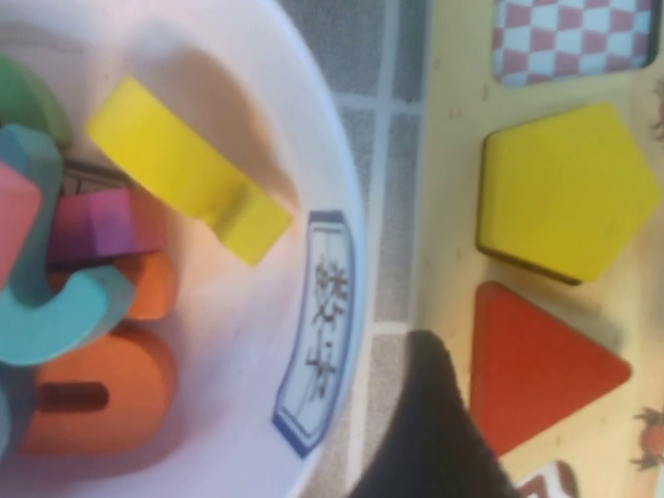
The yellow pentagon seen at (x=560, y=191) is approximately 36 millimetres in width.
